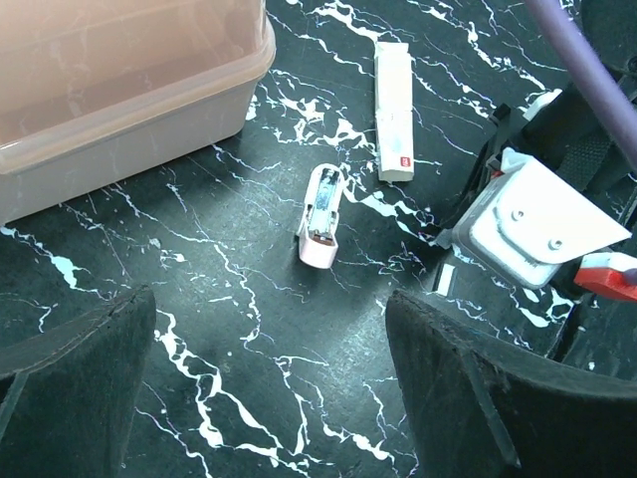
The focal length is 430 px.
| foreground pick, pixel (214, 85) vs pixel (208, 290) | pixel (214, 85) |
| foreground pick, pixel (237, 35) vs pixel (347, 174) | pixel (237, 35) |
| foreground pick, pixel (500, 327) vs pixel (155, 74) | pixel (155, 74) |
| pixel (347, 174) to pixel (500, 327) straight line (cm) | 17.5 |
